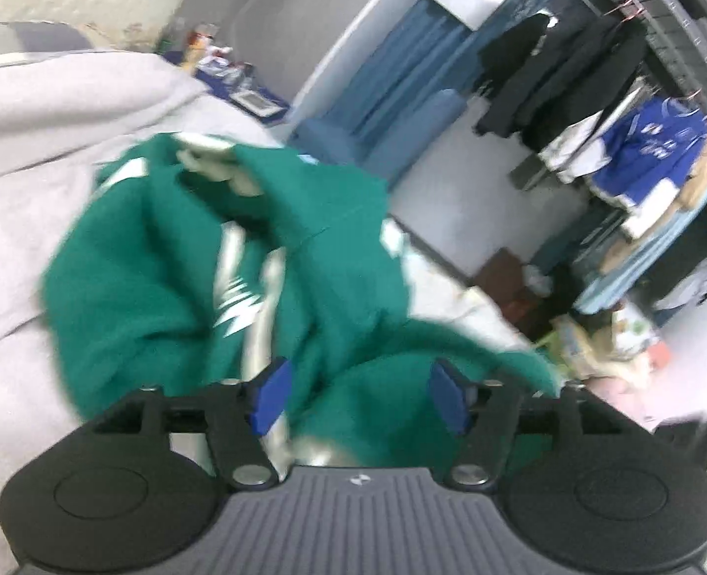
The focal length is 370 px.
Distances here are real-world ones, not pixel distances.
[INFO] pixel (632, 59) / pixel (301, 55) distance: 1.28 m.
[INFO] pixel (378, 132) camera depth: 2.09 m.
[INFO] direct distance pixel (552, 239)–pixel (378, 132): 1.42 m.
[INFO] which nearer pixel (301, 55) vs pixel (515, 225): Pixel (301, 55).
